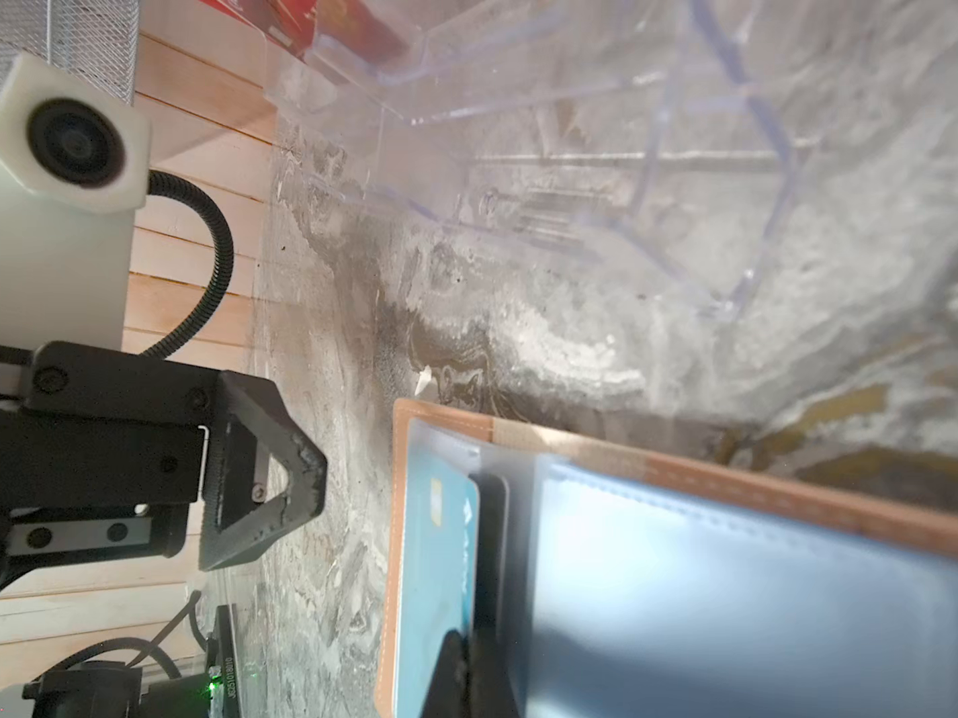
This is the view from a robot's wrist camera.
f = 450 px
How much does the wrist need to advance for the fingertips to be even with the teal credit card at 439,541? No need to be exact. about 34 mm
how far sideways is the teal credit card at 439,541 from the tool tip
No need to be exact. left 9 mm
